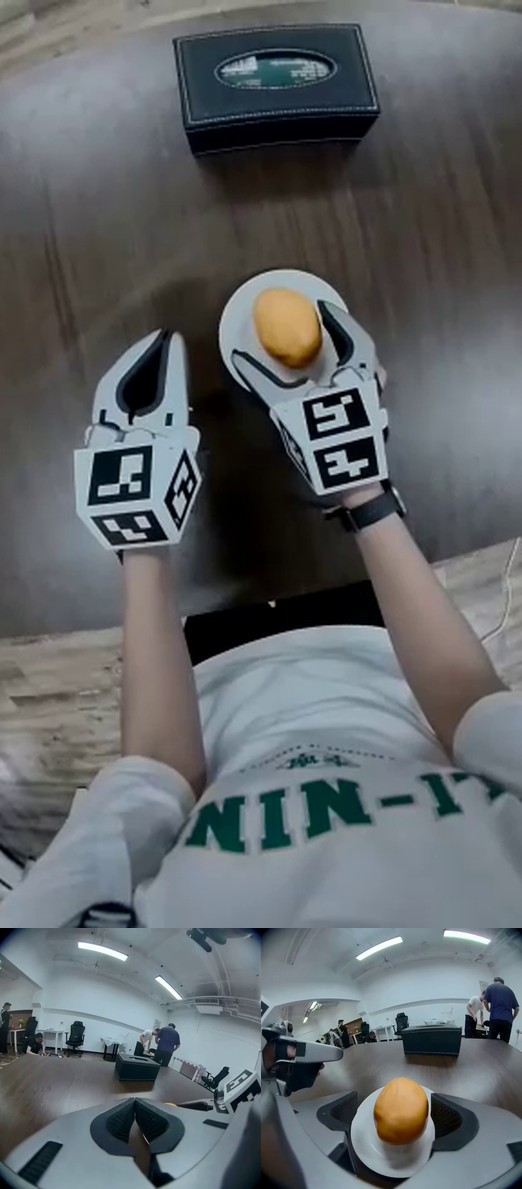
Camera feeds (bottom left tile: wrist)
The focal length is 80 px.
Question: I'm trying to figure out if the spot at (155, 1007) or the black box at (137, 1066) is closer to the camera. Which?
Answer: The black box at (137, 1066) is the nearer one.

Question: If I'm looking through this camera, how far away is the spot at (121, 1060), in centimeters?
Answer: It's about 36.6cm away.

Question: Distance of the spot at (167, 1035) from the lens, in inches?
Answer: Close to 62.2in.

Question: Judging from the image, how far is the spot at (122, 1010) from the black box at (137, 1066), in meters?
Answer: Looks like 3.443m.

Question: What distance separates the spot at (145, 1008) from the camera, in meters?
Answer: 3.420m.

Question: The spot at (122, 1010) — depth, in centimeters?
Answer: Maybe 305.5cm.

